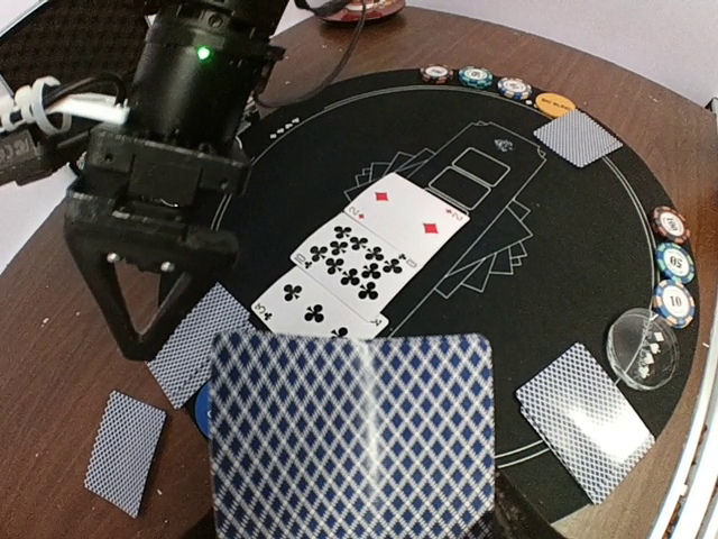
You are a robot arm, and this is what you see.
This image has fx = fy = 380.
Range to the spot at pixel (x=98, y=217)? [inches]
3.9 inches.
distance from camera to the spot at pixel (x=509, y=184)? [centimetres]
30.9 centimetres.
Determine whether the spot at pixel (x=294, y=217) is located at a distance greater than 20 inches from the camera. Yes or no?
No.
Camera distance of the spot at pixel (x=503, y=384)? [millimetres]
224 millimetres.
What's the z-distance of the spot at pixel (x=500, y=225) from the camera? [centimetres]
28.7 centimetres.
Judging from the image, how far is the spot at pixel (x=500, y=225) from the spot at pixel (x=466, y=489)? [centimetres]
25.1 centimetres.
